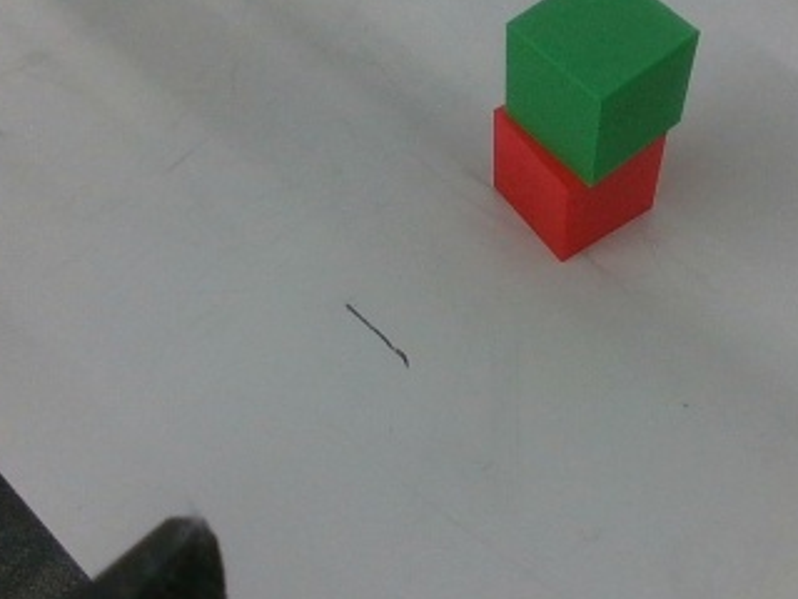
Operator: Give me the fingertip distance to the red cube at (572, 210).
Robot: approximately 33.7 cm
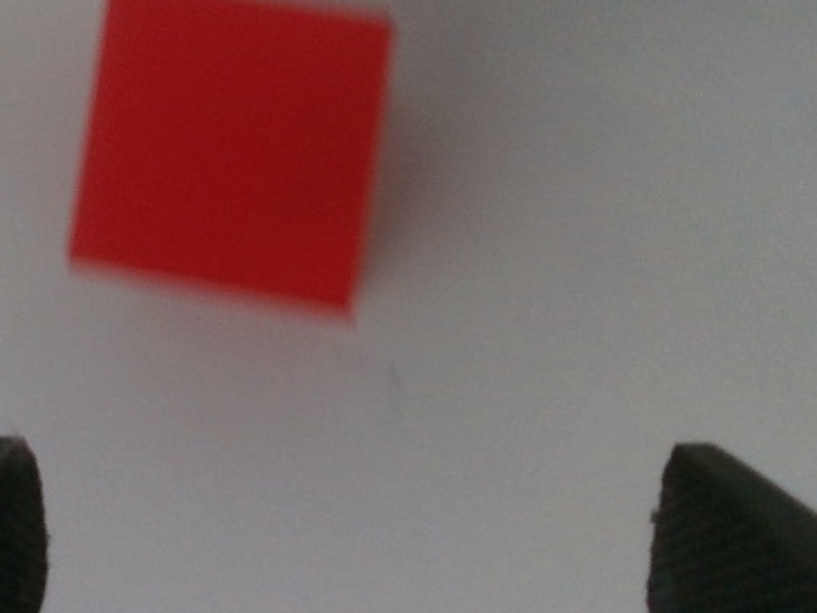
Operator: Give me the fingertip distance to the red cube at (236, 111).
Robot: approximately 7.8 cm
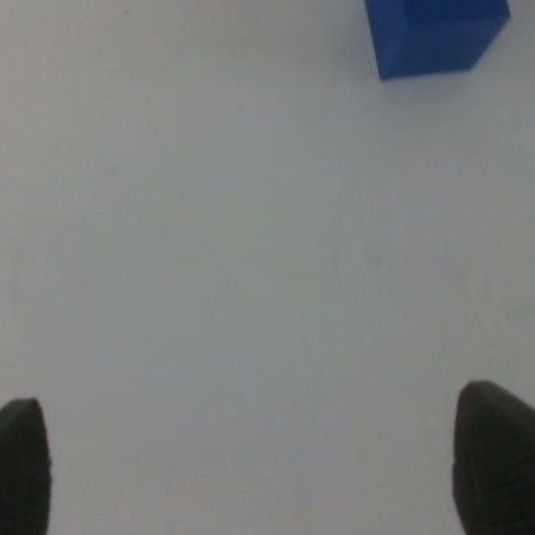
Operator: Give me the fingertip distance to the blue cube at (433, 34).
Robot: approximately 26.8 cm
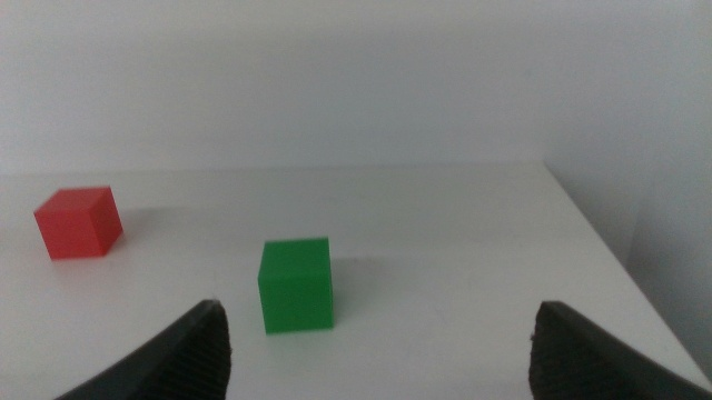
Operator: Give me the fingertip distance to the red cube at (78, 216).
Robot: approximately 42.9 cm
